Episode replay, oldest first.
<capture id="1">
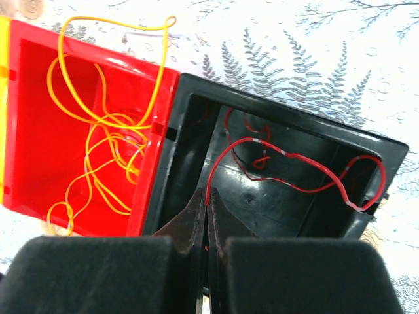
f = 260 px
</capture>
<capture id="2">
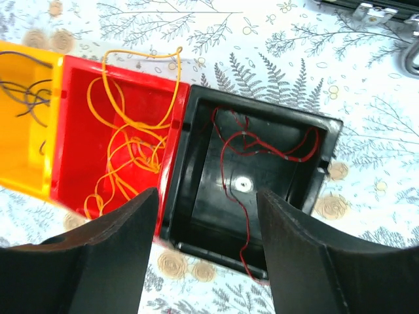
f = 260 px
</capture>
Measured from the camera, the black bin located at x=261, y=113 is 20 cm away.
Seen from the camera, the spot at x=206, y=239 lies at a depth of 29 cm.
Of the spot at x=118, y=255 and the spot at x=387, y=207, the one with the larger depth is the spot at x=387, y=207.
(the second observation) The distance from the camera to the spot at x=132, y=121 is 28 cm.
